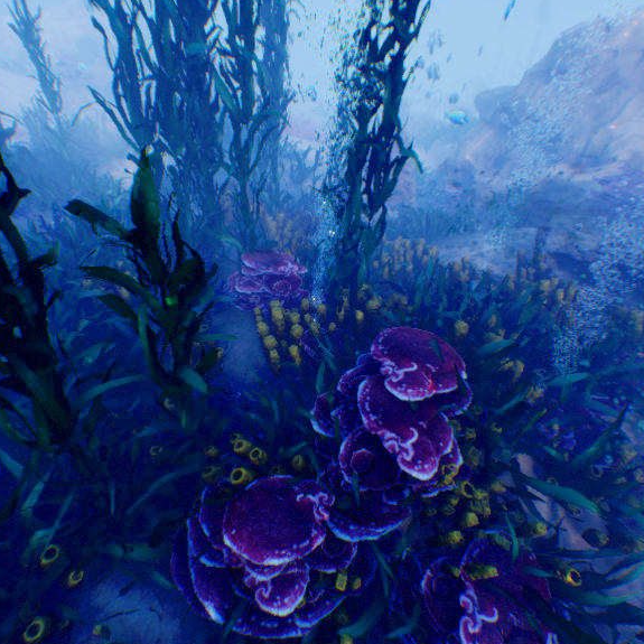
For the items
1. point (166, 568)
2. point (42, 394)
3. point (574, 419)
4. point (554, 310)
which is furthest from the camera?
point (554, 310)

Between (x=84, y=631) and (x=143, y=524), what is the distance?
0.86 m

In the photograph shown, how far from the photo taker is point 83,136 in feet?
38.0

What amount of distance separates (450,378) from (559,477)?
5.79 ft

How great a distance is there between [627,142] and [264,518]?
13573mm

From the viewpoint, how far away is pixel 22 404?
152 inches

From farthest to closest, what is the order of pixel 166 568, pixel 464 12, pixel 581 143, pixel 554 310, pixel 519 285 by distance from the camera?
pixel 464 12, pixel 581 143, pixel 519 285, pixel 554 310, pixel 166 568

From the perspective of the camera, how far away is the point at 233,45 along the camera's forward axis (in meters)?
4.44

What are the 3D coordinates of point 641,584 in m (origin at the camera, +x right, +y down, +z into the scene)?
(3.16, 2.61, 3.59)

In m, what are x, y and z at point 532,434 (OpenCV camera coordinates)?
(2.46, 1.32, 4.24)

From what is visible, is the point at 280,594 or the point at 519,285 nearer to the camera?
the point at 280,594

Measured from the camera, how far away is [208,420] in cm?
387

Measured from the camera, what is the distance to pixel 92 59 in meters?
20.5

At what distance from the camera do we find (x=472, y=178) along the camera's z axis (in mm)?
13909

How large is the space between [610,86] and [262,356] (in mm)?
13253

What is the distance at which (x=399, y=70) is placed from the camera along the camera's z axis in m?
3.84

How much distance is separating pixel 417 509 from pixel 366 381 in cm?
142

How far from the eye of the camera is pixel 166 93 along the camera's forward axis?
5109mm

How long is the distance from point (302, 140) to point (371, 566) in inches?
722

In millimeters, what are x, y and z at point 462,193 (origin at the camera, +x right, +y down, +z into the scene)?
(5393, -4959, 14125)

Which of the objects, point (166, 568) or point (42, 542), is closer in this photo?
point (42, 542)

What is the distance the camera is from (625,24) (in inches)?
419

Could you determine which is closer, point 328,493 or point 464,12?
point 328,493
